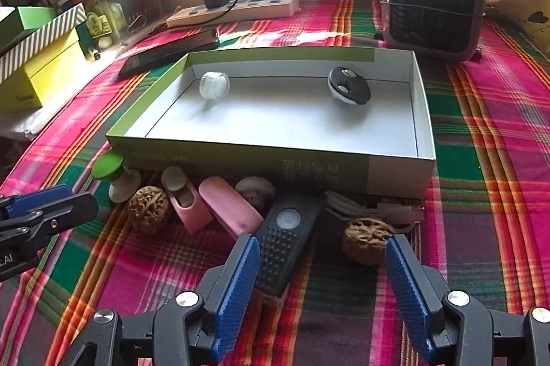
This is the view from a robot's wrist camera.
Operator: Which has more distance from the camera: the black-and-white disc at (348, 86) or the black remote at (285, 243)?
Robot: the black-and-white disc
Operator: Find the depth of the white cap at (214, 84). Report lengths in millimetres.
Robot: approximately 262 mm
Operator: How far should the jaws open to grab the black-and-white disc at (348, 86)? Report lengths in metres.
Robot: approximately 0.041 m
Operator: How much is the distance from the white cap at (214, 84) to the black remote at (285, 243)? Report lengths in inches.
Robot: approximately 7.3 in
